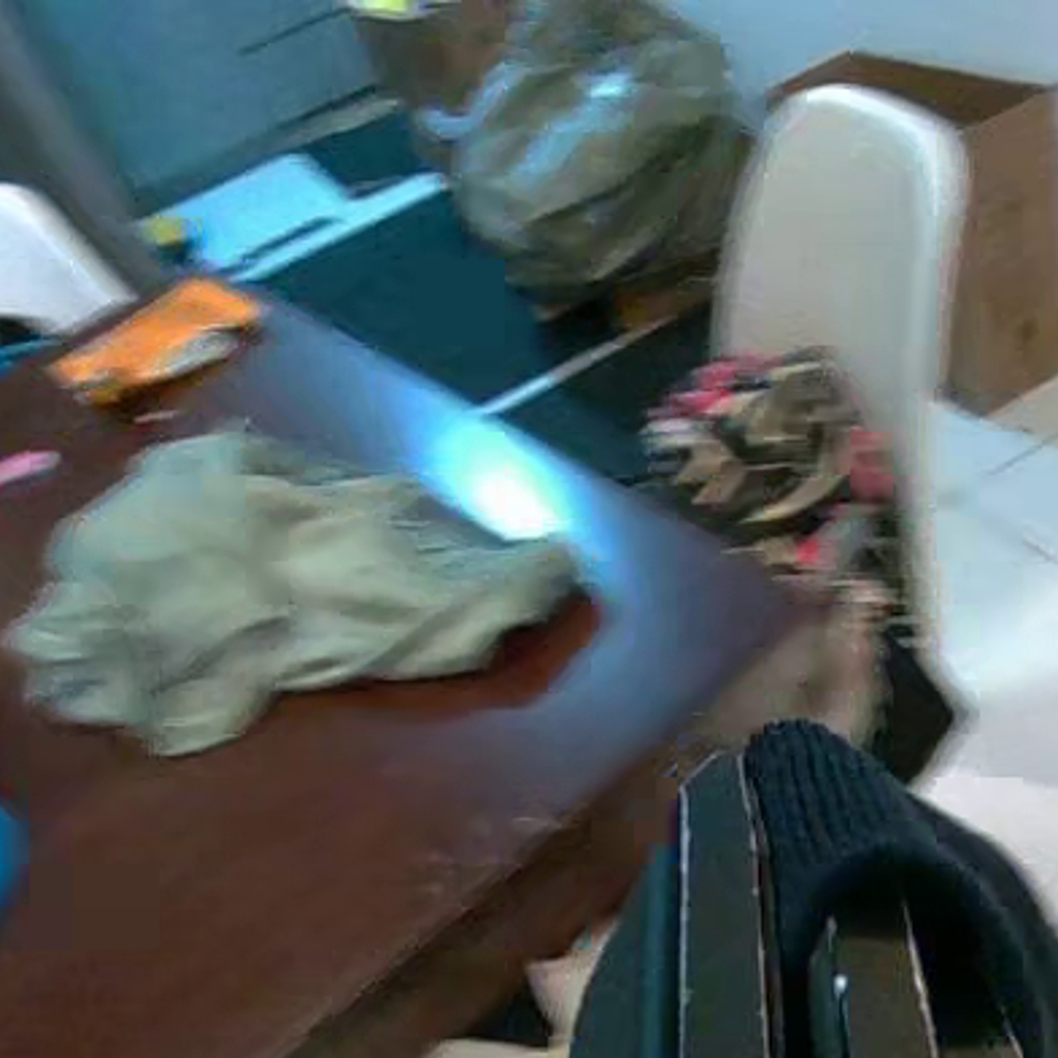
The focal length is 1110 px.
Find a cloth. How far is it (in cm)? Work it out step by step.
Pixel: (241, 573)
Endpoints: (13, 647), (453, 517)
Span in the image = √((453 - 13)² + (647 - 517)²) = 459 px
Real span ≈ 20.0 cm
Distance from the camera = focal length × real span / span in the image = 1110 × 20.0 / 459 = 48.4 cm
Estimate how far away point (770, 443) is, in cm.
69.4
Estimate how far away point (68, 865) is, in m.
0.427
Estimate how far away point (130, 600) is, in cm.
47.8
